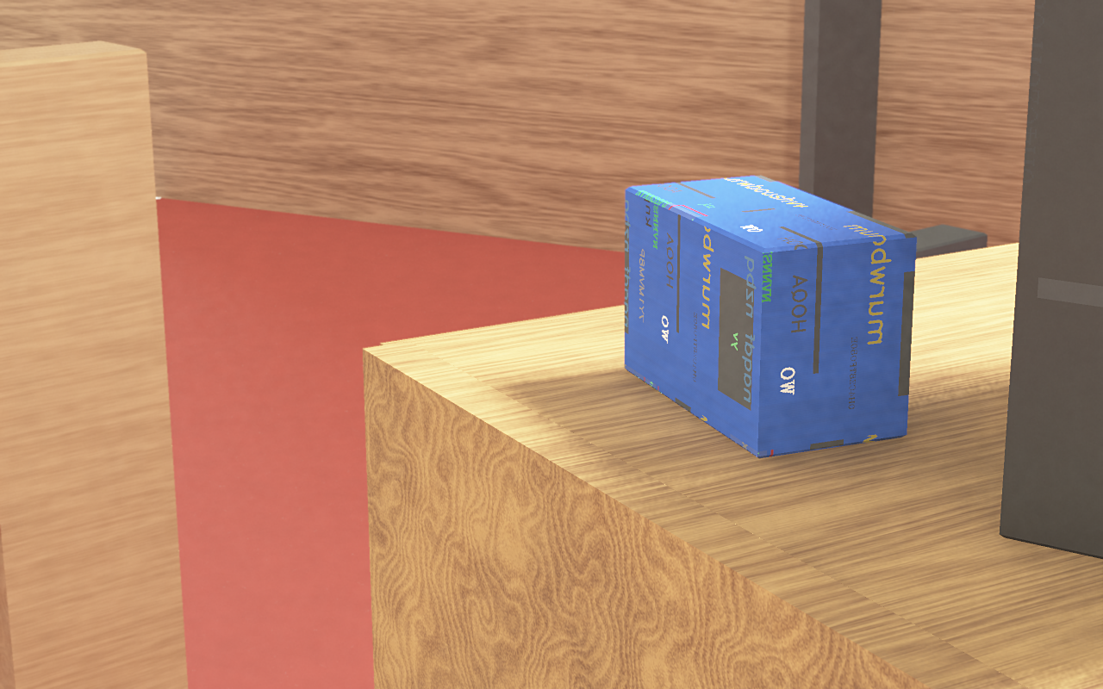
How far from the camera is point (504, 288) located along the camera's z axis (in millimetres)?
4426

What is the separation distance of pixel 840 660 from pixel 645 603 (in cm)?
6.2

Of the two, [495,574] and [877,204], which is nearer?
[495,574]

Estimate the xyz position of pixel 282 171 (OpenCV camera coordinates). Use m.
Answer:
(-0.744, -0.477, 5.202)

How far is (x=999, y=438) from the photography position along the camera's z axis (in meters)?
0.41

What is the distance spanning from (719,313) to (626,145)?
4307 mm

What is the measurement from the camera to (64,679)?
1918mm

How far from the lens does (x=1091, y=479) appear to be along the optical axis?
13.54 inches

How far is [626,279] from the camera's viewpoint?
0.45 meters

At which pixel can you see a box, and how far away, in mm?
[769,313], 391 mm

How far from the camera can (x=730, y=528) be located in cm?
36.2

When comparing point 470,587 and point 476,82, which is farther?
point 476,82

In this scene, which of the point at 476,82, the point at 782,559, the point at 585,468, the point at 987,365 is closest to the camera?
the point at 782,559

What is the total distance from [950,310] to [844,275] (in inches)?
5.00

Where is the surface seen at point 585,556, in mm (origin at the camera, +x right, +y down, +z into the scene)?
(7, 44, 391)

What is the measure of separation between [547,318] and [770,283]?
0.13m

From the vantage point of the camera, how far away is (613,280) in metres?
4.49

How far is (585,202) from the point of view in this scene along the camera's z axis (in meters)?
4.78
